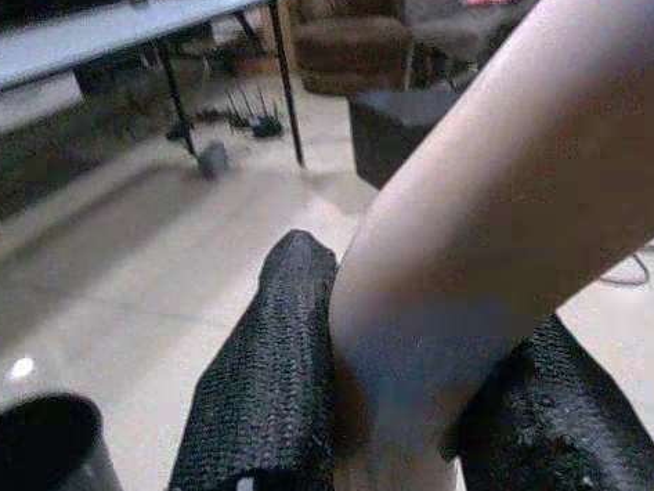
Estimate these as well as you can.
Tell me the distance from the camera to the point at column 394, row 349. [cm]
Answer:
6.5
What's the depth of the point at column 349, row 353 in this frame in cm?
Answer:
6.9
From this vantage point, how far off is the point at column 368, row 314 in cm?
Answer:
6.6
